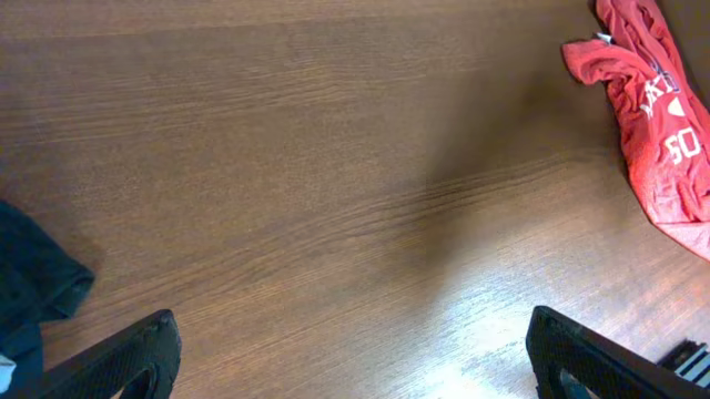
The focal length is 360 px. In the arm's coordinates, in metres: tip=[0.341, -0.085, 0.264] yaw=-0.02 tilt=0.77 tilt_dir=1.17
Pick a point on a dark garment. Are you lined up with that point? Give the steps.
Dark garment: pixel (46, 280)
Going straight down, the gripper lands at: (256, 300)
Gap right in the image ≈ -0.160 m
Gap up in the image ≈ 0.014 m
Image right, in the arm's axes = (cos(yaw), sin(yaw)) = (cos(-0.02), sin(-0.02)) = (1.000, -0.020)
Image up, in the arm's axes = (-sin(yaw), cos(yaw)) = (0.020, 1.000)
Move = gap right × image right + gap up × image up = -0.160 × (1.000, -0.020) + 0.014 × (0.020, 1.000) = (-0.160, 0.017) m
Target = tip + move = (0.341, -0.085) + (-0.160, 0.017) = (0.181, -0.068) m
Distance to move = √((-0.160)² + 0.017²) = 0.161 m
Lined up (within 0.02 m)? 0.161 ≥ 0.02, so no
